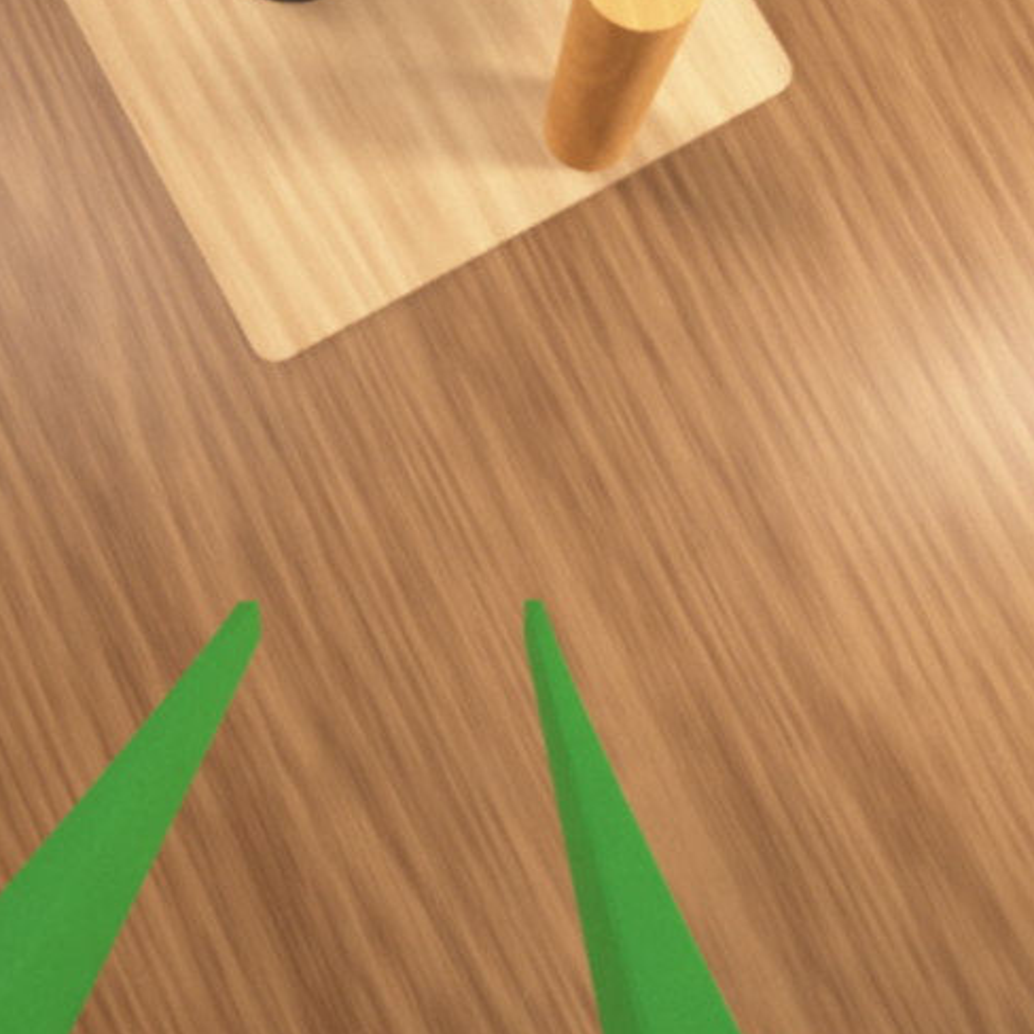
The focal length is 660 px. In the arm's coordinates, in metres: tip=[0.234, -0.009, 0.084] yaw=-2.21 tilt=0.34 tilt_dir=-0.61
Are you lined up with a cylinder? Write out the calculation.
Cylinder: pixel (624, 32)
Spot straight below the gripper: (425, 555)
Gap right in the image ~ 0.058 m
Gap up in the image ~ 0.150 m
Image right, in the arm's axes = (cos(yaw), sin(yaw)) = (cos(-2.21), sin(-2.21)) = (-0.597, -0.803)
Image up, in the arm's axes = (-sin(yaw), cos(yaw)) = (0.803, -0.597)
Move = gap right * image right + gap up * image up = 0.058 * (-0.597, -0.803) + 0.150 * (0.803, -0.597) = (0.086, -0.136) m
New position = tip + move = (0.234, -0.009) + (0.086, -0.136) = (0.320, -0.145) m
Distance to move = sqrt(0.086**2 + (-0.136)**2) = 0.161 m
Lined up (within 0.02 m)? 0.161 >= 0.02, so no
